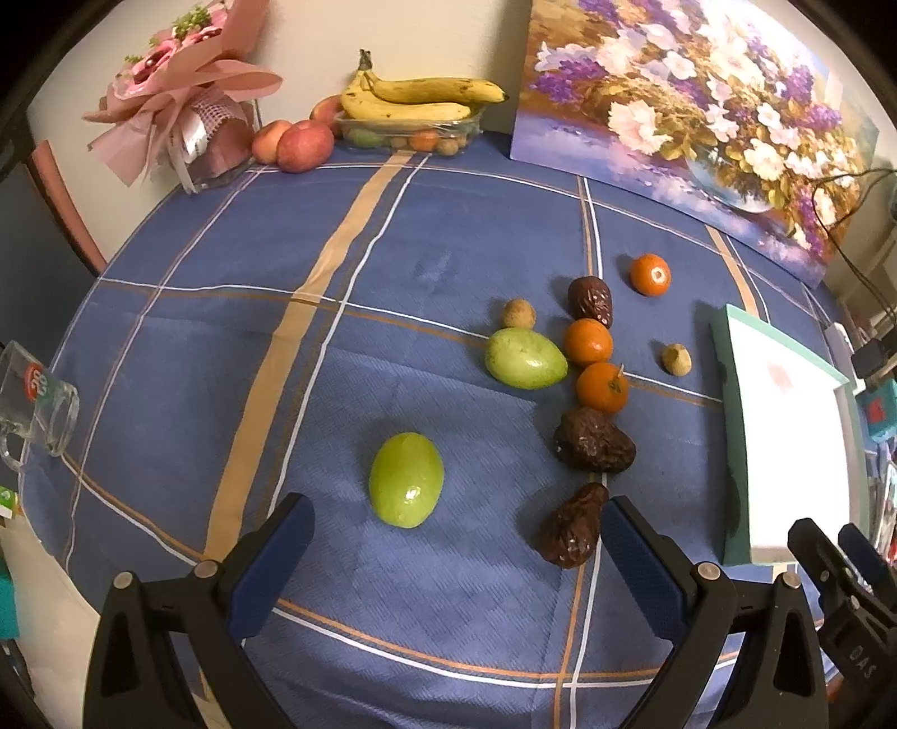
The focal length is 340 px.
The true width of the green fruit near (406, 471) is 37 mm.
Taking depth into account, the green fruit near (406, 471) and the pale nut-like fruit near (677, 360) are 212 mm apart.
The depth at the green fruit near (406, 471) is 165 mm.
